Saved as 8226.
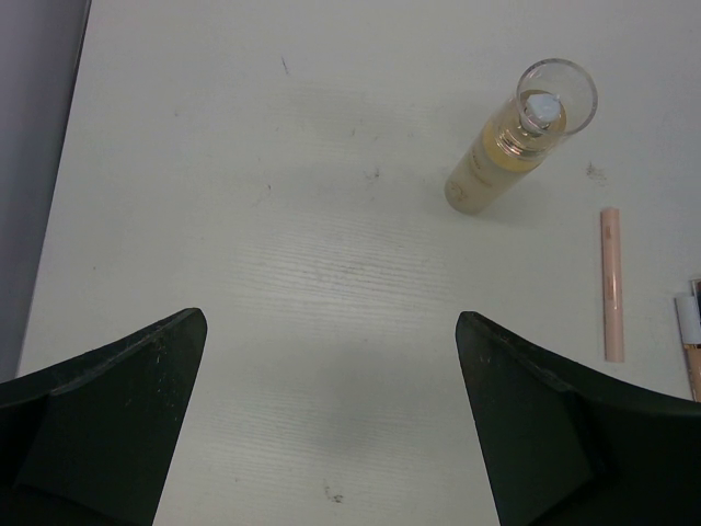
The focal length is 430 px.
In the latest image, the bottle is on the right.
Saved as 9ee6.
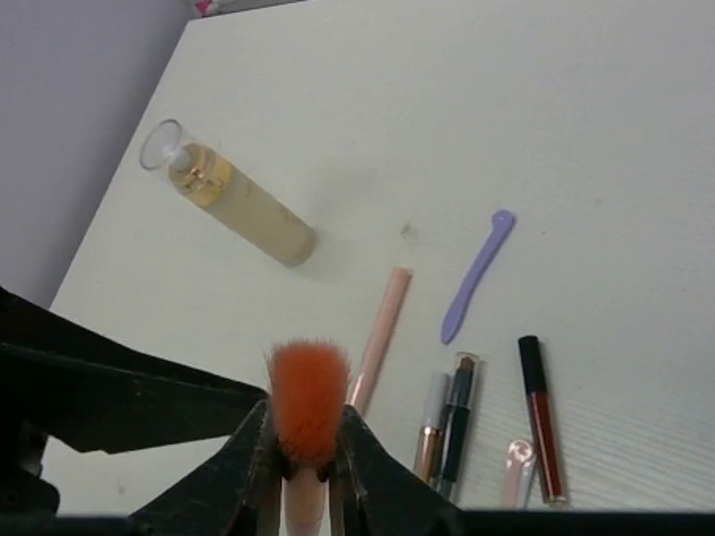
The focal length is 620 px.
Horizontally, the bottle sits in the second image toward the left.
